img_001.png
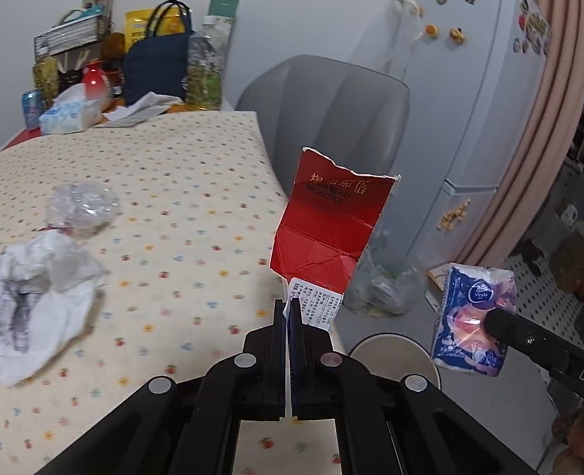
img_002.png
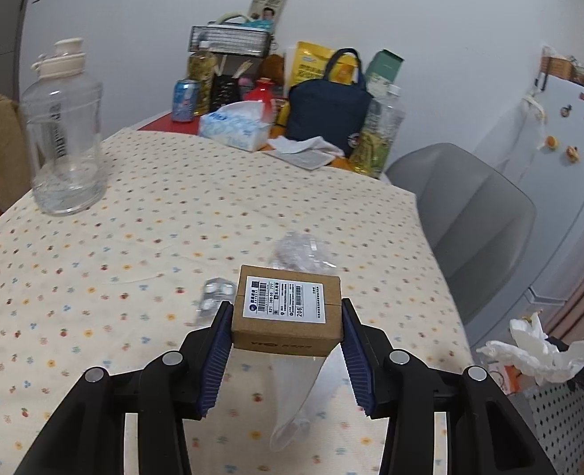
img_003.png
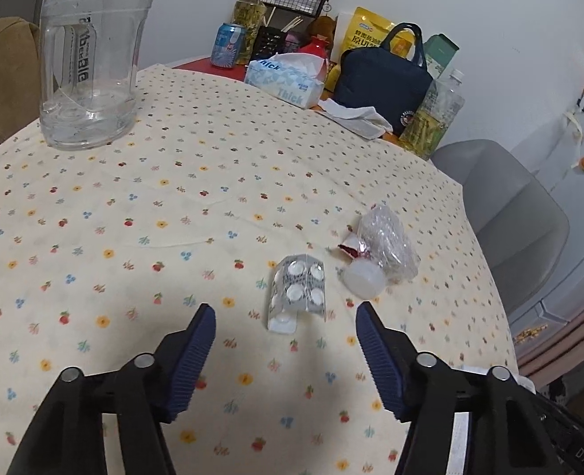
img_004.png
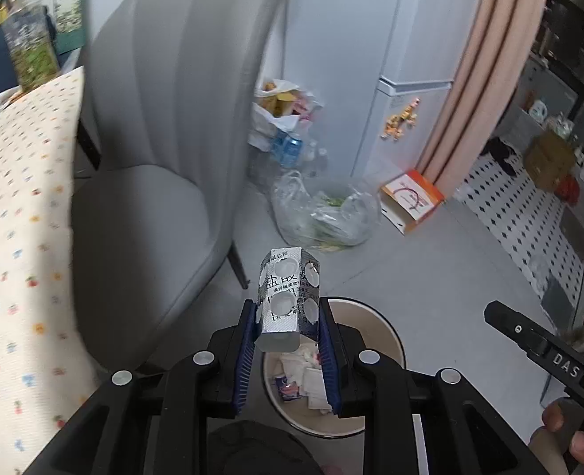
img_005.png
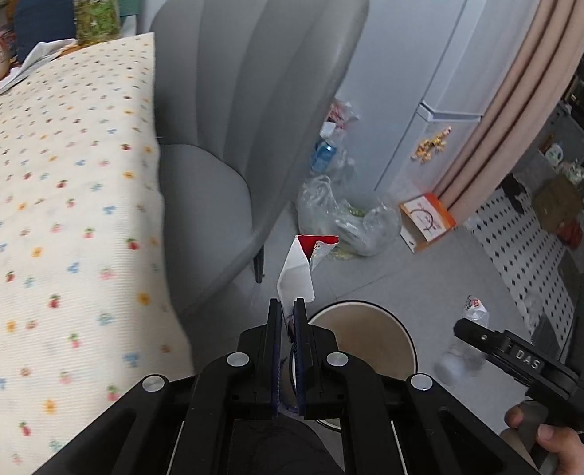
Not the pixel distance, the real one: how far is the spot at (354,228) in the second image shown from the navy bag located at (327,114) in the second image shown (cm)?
approx. 36 cm
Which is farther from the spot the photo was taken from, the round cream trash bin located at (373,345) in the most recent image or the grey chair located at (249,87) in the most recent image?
the round cream trash bin
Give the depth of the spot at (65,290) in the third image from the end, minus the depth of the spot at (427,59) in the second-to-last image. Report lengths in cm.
-51 cm
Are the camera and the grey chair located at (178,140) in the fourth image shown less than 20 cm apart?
no
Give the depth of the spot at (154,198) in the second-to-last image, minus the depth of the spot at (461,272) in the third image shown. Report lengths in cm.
23 cm
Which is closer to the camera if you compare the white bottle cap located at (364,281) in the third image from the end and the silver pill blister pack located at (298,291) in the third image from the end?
the silver pill blister pack
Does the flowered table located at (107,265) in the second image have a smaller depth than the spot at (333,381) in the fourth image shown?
no
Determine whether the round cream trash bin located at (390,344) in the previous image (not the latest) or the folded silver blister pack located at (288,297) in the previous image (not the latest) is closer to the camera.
the folded silver blister pack
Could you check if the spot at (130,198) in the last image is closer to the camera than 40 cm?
yes
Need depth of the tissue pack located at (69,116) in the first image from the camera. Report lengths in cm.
approx. 38 cm
